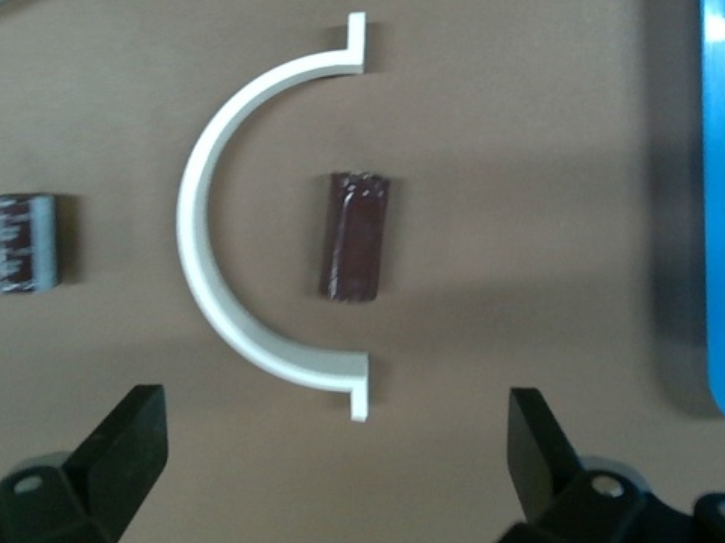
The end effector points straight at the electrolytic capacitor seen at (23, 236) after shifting 16 cm to the left and 3 cm up.
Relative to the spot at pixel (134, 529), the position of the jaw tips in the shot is higher.
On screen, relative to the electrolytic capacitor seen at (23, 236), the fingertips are lower.
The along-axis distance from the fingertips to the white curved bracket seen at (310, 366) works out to 13 cm.
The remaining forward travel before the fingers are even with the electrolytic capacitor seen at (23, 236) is 11 cm.
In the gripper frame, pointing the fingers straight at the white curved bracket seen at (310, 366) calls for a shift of 2 cm to the left and 3 cm down.
